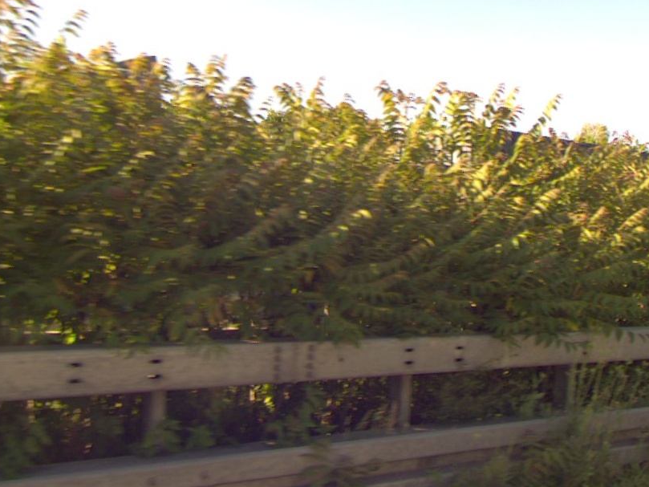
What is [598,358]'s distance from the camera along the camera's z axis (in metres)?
4.63

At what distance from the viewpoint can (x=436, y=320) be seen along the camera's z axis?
4.19m

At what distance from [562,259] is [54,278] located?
2.96 m

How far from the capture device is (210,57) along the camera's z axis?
176 inches

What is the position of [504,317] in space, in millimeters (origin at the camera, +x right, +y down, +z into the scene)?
(1023, 411, 4577)

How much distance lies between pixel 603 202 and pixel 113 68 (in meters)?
3.54

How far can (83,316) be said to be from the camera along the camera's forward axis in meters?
3.23

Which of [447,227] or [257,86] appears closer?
[447,227]

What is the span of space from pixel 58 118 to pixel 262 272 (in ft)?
3.71

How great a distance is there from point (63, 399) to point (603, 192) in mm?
4082

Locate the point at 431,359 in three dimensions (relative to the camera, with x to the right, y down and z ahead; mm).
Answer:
(544, 572, 4057)

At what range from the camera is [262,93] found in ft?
17.5

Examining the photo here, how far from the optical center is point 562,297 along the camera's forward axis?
4826 mm

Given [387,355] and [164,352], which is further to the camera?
[387,355]

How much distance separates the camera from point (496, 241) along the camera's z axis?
4.41 m

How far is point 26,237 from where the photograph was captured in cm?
311

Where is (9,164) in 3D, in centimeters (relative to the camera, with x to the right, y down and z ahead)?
(-134, -33, 331)

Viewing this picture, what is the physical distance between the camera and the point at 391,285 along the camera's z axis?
11.6 feet

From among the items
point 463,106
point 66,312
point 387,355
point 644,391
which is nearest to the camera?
point 66,312

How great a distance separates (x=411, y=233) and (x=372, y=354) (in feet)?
2.28

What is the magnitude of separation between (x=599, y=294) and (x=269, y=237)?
2.92 m

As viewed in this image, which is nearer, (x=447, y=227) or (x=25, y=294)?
(x=25, y=294)

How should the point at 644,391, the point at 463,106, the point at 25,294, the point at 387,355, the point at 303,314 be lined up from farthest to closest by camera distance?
the point at 463,106, the point at 644,391, the point at 387,355, the point at 303,314, the point at 25,294
